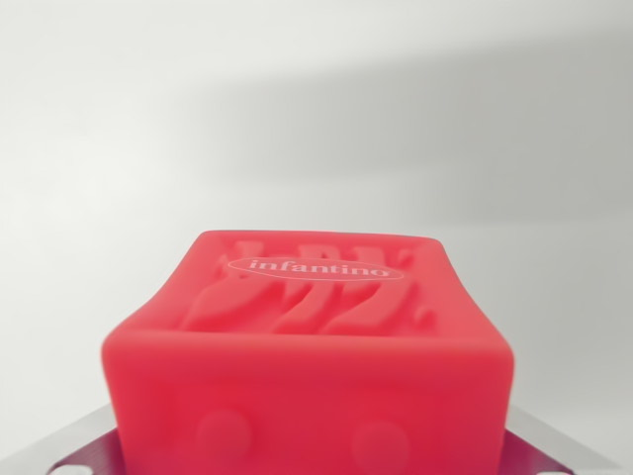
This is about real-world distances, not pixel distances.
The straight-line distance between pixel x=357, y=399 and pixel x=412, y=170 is 0.17 m.
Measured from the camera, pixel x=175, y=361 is 0.07 m away.
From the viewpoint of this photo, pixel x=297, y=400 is 0.07 m away.
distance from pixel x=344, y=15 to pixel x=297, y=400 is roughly 0.18 m
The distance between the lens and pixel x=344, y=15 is 0.21 m.
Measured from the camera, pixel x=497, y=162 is 0.22 m away.
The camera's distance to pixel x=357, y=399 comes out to 0.07 m.
